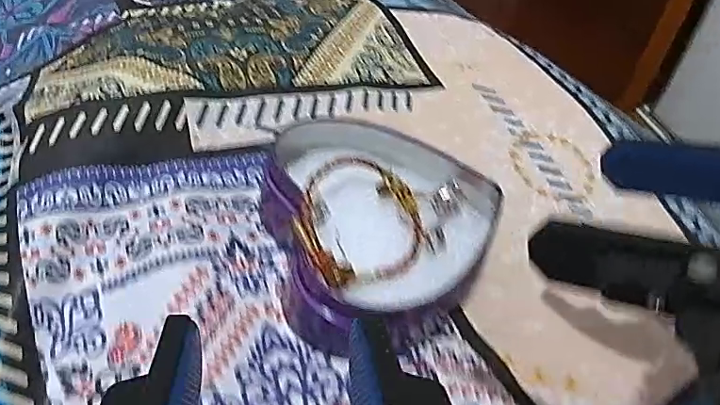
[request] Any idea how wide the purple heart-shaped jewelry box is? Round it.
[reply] About 9 cm, judging by the image.
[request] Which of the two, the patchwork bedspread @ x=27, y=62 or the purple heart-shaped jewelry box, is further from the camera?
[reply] I'd go with the patchwork bedspread.
